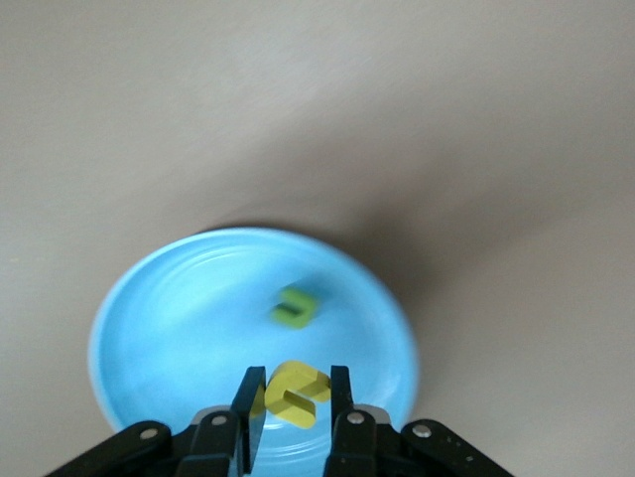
Find the distance between the spot at pixel (70, 189) and the camera. A rough figure will do.
Answer:
Its depth is about 22 centimetres.
Need the farther of the spot at pixel (37, 300) and the spot at pixel (566, 456) from the camera.
Answer:
The more distant is the spot at pixel (566, 456).
Which of the spot at pixel (77, 28) or the spot at pixel (56, 250) is the shorter distance from the camera?
Answer:
The spot at pixel (77, 28), I think.
From where this photo was taken, how far away is the spot at pixel (417, 386)? A rough figure will do.
Answer:
27 centimetres from the camera.
How far is the spot at pixel (538, 269) from me, looking through this camera? A rough figure will do.
Answer:
24 centimetres, roughly.
Roughly how far is the spot at pixel (56, 250) from the spot at pixel (417, 386) in the actual scene? A rough figure will do.
Answer:
Approximately 25 centimetres.
How far apart, point to point, are the spot at pixel (37, 300) and the spot at pixel (538, 269)? A rough figure will do.
Answer:
About 32 centimetres apart.
